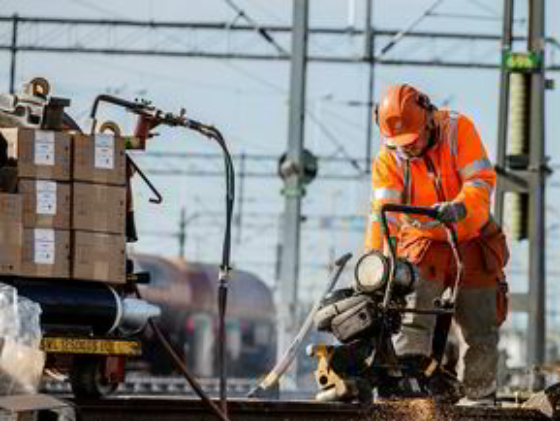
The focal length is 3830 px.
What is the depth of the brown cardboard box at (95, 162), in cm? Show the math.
Endpoints: (71, 159), (125, 159)
Actual span ~ 28.0 cm
Apparent span = 125 - 71 = 54 px
Distance = focal length * actual span / apparent span = 3830 * 28.0 / 54 = 1985.9 cm
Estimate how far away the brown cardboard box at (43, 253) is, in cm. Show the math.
Endpoints: (46, 228), (46, 277)
Actual span ~ 24.8 cm
Apparent span = 277 - 228 = 49 px
Distance = focal length * actual span / apparent span = 3830 * 24.8 / 49 = 1938.4 cm
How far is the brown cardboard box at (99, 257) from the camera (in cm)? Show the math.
Endpoints: (71, 258), (126, 257)
Actual span ~ 28.5 cm
Apparent span = sqrt((126 - 71)**2 + (258 - 257)**2) = 55 px
Distance = focal length * actual span / apparent span = 3830 * 28.5 / 55 = 1984.6 cm
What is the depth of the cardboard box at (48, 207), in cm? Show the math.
Endpoints: (22, 204), (71, 204)
Actual span ~ 24.5 cm
Apparent span = 71 - 22 = 49 px
Distance = focal length * actual span / apparent span = 3830 * 24.5 / 49 = 1915.0 cm
